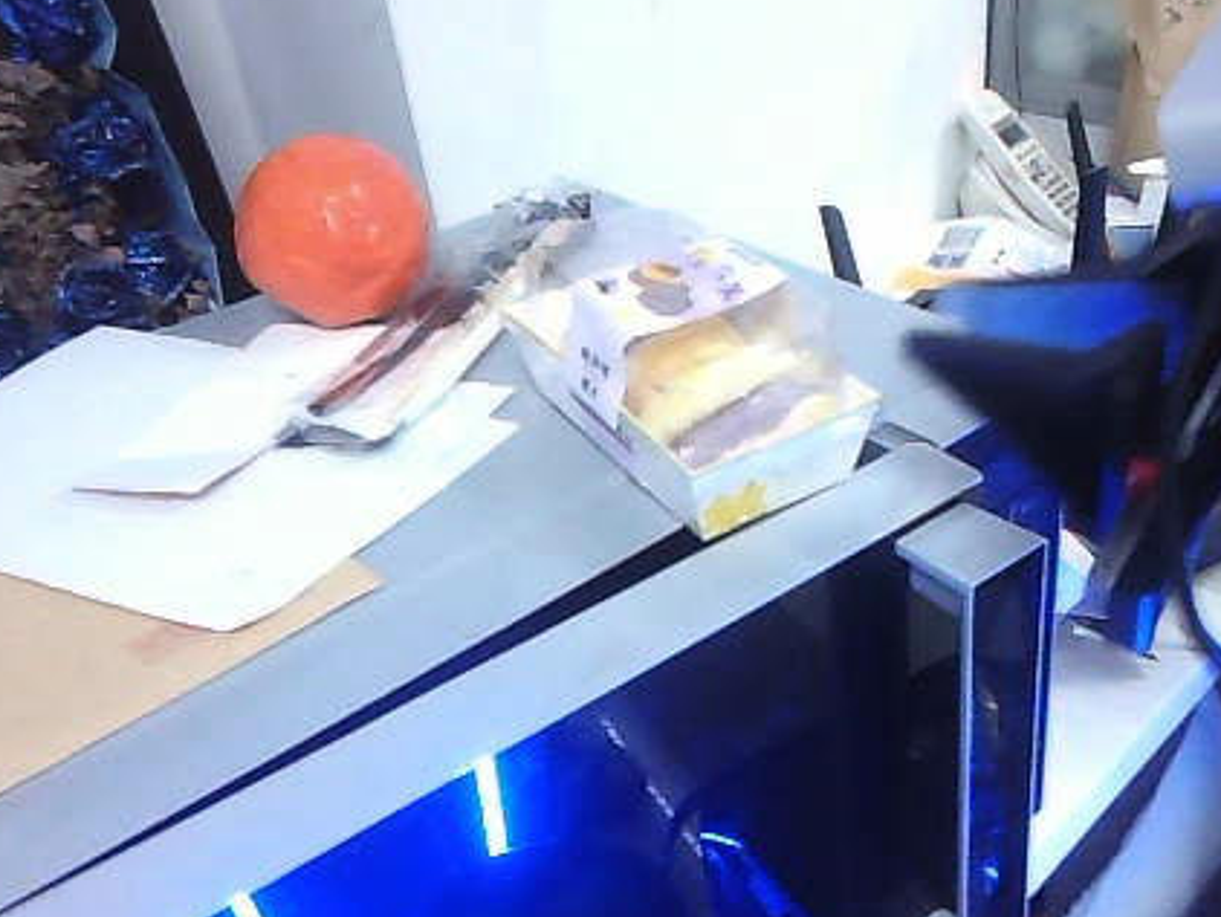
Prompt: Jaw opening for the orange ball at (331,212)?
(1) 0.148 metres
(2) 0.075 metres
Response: 2

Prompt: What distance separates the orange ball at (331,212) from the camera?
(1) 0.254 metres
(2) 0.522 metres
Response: 2

